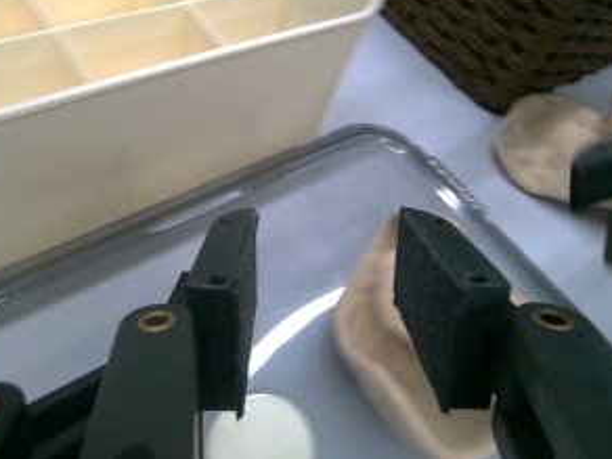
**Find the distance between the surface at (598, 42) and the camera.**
approximately 0.285 metres

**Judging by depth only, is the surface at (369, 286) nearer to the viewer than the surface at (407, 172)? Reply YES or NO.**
YES

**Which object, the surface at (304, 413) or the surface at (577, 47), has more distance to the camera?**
the surface at (577, 47)

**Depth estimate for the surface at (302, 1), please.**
approximately 0.219 metres

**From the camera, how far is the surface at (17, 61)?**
approximately 0.166 metres

